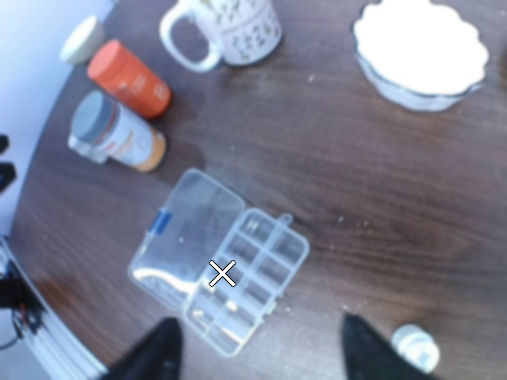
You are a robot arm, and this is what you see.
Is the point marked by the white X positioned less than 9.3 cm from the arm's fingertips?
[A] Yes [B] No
[B] No
